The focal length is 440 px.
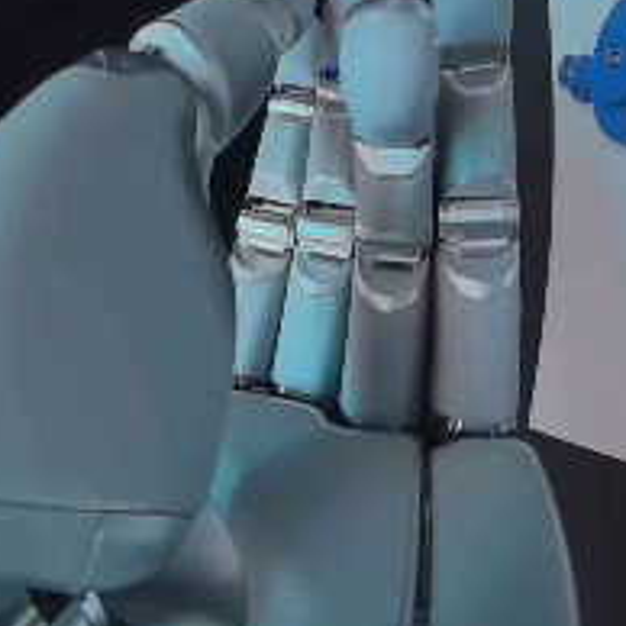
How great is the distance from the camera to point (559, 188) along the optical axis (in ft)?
0.874

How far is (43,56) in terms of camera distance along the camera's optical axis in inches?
23.34

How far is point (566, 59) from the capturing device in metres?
0.220

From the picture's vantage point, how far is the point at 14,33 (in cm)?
58.8

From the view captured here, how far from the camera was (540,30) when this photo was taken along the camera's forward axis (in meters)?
0.287

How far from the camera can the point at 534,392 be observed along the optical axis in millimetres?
274

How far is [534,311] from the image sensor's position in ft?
0.944

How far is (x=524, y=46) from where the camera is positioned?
0.313 meters

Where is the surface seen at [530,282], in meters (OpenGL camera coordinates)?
(0.150, 0.008, -0.296)

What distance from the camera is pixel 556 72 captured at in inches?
10.46
